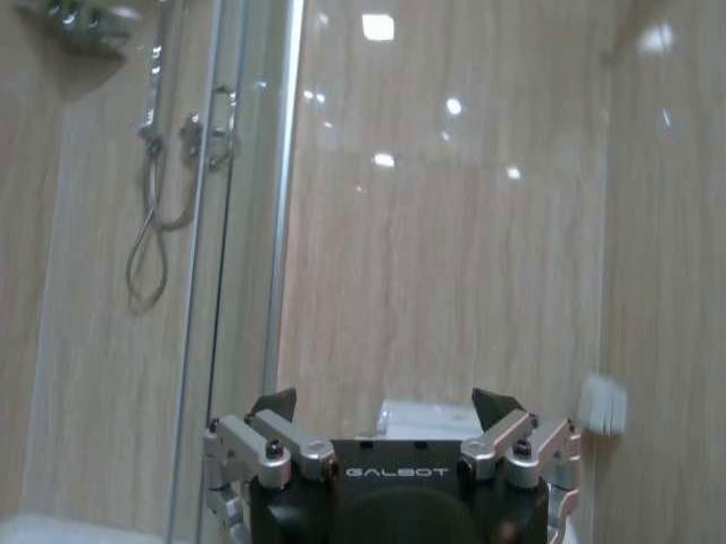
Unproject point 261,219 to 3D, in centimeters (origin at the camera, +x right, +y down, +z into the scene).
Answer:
(-36.3, -14.3, 134.6)

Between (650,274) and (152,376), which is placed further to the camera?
(152,376)

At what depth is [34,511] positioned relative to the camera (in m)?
1.333

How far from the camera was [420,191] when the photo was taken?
132.7 centimetres

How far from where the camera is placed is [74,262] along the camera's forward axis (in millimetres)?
1383

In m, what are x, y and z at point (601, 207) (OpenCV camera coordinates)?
(0.827, -0.168, 1.276)

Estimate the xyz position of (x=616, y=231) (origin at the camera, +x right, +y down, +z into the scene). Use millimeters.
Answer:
(828, -100, 1201)

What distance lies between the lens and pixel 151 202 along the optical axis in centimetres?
138.1

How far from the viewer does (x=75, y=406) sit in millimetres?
1347

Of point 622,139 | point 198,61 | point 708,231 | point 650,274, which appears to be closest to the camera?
point 708,231

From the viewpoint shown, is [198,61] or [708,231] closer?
[708,231]

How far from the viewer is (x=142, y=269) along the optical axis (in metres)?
1.365

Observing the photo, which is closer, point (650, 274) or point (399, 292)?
point (650, 274)

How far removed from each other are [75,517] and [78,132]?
41.65 inches

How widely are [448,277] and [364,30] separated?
75.3 centimetres

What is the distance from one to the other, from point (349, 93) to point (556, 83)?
73.9 cm

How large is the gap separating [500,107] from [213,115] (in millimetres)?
970

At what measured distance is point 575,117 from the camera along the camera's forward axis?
4.276 feet

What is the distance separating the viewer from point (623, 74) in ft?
4.042

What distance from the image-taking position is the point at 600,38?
4.292 ft

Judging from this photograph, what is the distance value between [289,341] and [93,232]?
31.47 inches

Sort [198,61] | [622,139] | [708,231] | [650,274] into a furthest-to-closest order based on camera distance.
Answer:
[198,61]
[622,139]
[650,274]
[708,231]

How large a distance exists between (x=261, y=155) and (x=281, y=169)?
0.384 feet
